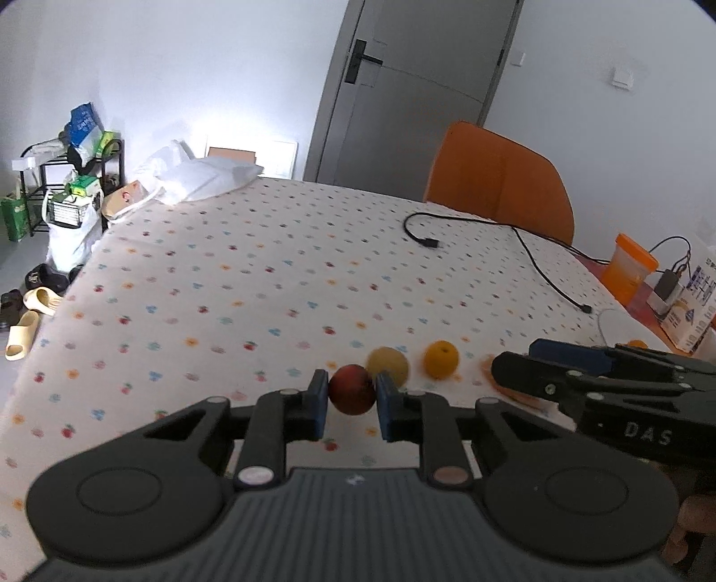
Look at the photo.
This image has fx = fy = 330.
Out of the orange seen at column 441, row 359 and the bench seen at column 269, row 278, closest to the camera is the orange.
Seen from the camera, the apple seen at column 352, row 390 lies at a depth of 0.134 metres.
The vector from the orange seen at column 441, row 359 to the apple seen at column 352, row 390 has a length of 0.092 metres.
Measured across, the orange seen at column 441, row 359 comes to 0.025 metres.
